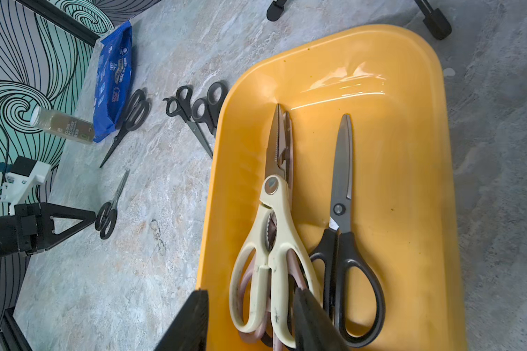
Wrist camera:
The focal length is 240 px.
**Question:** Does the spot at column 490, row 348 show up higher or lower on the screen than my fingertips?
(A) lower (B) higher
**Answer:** (A)

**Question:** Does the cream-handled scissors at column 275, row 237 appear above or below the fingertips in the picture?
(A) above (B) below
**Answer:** (A)

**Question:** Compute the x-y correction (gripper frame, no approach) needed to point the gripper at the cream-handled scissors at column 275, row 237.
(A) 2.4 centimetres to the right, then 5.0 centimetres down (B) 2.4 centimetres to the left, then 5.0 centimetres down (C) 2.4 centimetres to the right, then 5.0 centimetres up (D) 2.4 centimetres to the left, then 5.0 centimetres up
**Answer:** (A)

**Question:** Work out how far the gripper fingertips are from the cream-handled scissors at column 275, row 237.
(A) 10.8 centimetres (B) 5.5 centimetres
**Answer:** (A)

